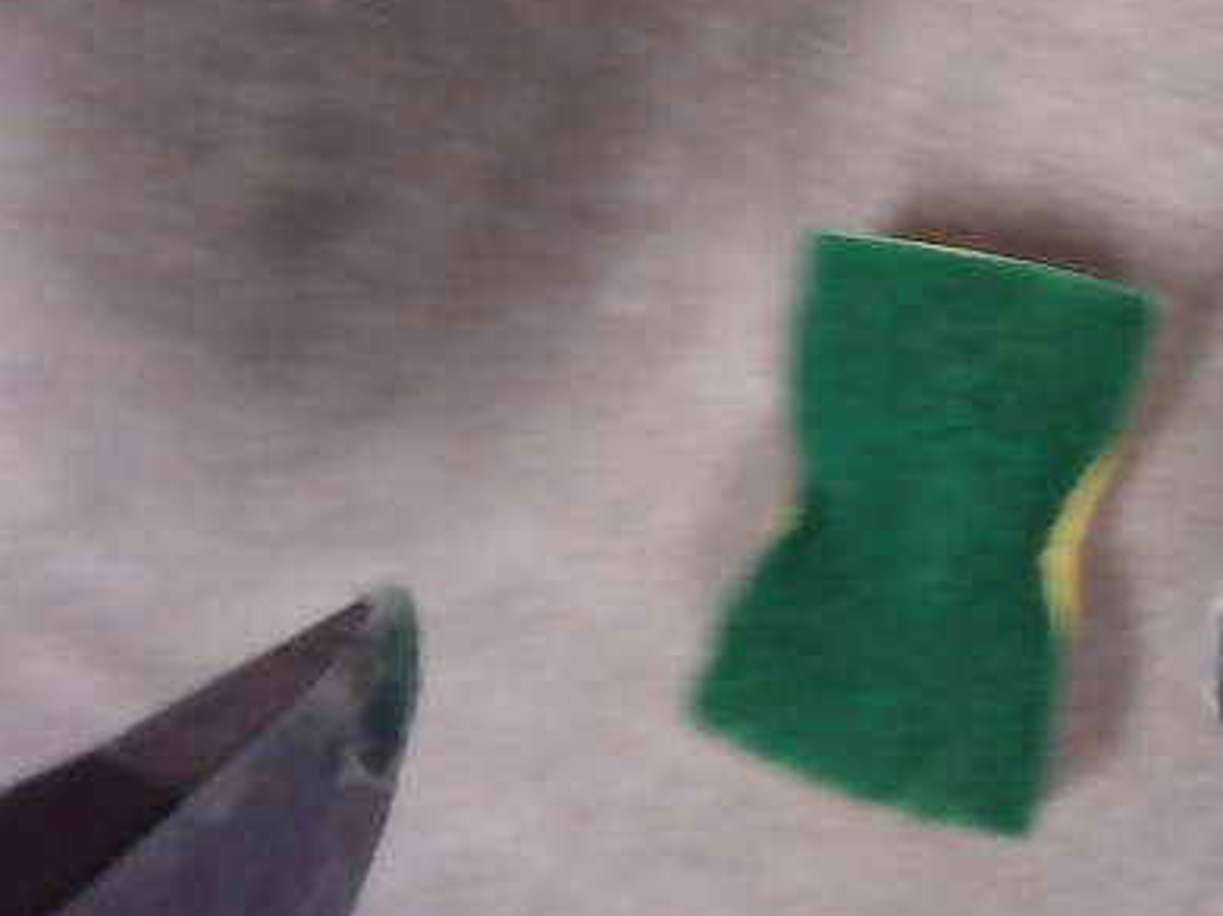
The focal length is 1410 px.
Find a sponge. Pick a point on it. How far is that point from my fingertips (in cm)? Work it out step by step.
Where the fingertips would meet: at (820, 623), depth ≈ 13.4 cm
Sponge: at (892, 650), depth ≈ 25.1 cm
Ahead = object depth − fingertip depth = 25.1 − 13.4 = 11.7 cm
Right of the fingertips ≈ 1.3 cm
Down from the fingertips ≈ 2.7 cm
Straight-line distance = √(ahead² + right² + down²) = √(11.7² + 1.3² + 2.7²) = 12.1 cm
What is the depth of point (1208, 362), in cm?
27.5
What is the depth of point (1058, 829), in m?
0.272
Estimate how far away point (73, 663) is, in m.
0.325
